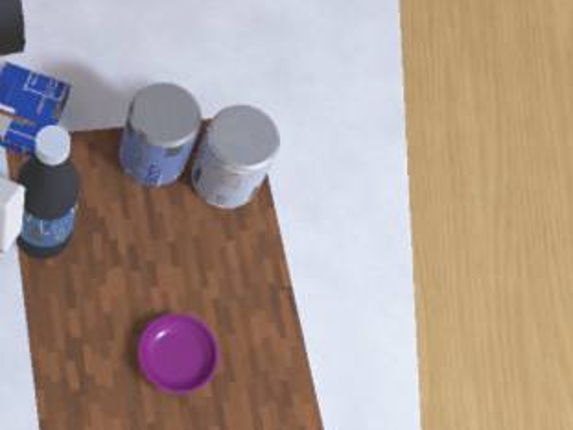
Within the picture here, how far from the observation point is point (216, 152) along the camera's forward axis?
1.12 meters

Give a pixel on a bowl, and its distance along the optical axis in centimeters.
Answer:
[179,353], 114.7 centimeters

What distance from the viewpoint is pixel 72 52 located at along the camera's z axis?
1.25 m

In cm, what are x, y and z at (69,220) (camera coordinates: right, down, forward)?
(-21.0, 0.6, 107.7)

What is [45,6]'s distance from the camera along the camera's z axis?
125.8cm

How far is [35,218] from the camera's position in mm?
1045

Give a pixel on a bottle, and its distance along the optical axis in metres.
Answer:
[48, 196], 1.010 metres

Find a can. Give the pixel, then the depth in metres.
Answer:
[159, 133], 1.112 metres

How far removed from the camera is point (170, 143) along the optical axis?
3.648ft

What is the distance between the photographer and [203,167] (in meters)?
1.16

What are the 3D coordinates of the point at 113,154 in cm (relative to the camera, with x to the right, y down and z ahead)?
(-18.7, -6.6, 121.2)

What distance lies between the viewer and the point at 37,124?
117.3 centimetres

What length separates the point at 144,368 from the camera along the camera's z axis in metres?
1.12
